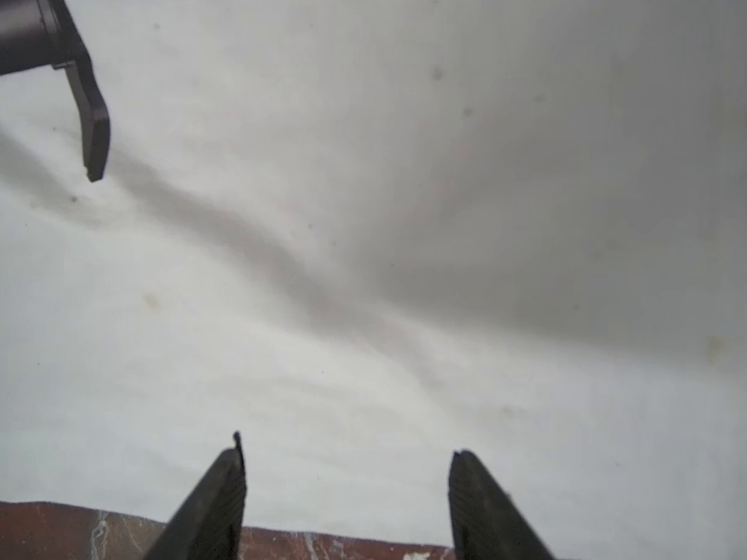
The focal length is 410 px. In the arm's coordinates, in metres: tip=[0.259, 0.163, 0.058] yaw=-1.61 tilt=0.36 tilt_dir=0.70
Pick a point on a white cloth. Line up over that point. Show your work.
White cloth: at (443, 221)
Going straight down, the gripper lands at: (372, 362)
Error right in the image ~ 0.021 m
Error up in the image ~ 0.047 m
Image right, in the arm's axes = (cos(yaw), sin(yaw)) = (cos(-1.61), sin(-1.61)) = (-0.039, -0.999)
Image up, in the arm's axes = (-sin(yaw), cos(yaw)) = (0.999, -0.039)
Move = error right * image right + error up * image up = 0.021 * (-0.039, -0.999) + 0.047 * (0.999, -0.039) = (0.046, -0.023) m
Goal = tip + move = (0.259, 0.163) + (0.046, -0.023) = (0.305, 0.140) m
Distance to move = sqrt(0.046**2 + (-0.023)**2) = 0.051 m
Lined up before moving (within 0.02 m)? 0.051 >= 0.02, so no
